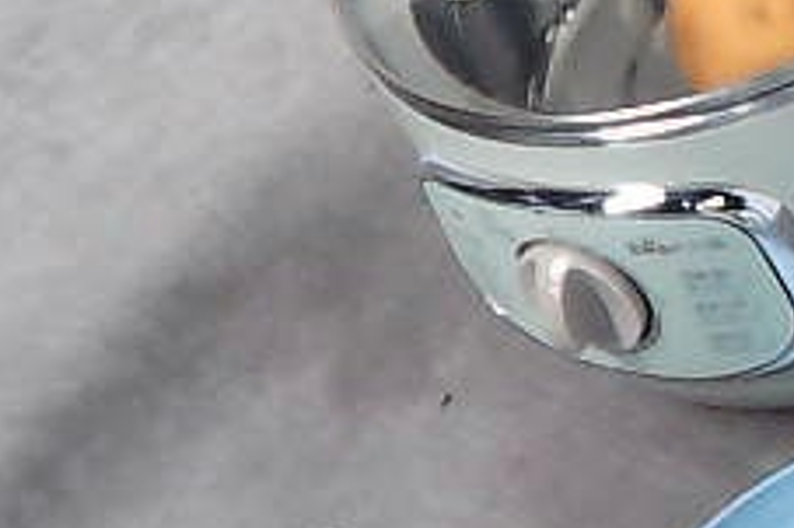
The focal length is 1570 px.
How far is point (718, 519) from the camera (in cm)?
43.9
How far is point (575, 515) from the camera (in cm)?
49.1
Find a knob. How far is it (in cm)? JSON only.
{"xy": [578, 295], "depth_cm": 41.2}
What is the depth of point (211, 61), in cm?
71.4
